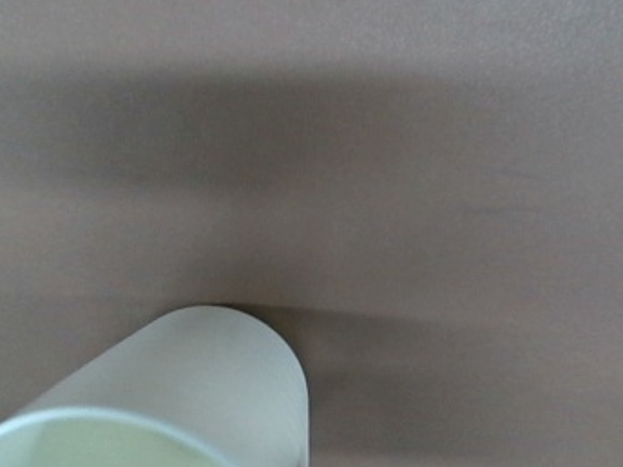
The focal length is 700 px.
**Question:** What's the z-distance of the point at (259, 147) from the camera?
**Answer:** 19.2 cm.

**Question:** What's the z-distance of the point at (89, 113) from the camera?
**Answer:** 19.5 cm.

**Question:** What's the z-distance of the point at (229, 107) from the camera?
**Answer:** 19.0 cm.

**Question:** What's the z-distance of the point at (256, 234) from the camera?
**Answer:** 19.8 cm.

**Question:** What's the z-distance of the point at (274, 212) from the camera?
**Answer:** 19.6 cm.

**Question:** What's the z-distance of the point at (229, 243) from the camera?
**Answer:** 20.0 cm.

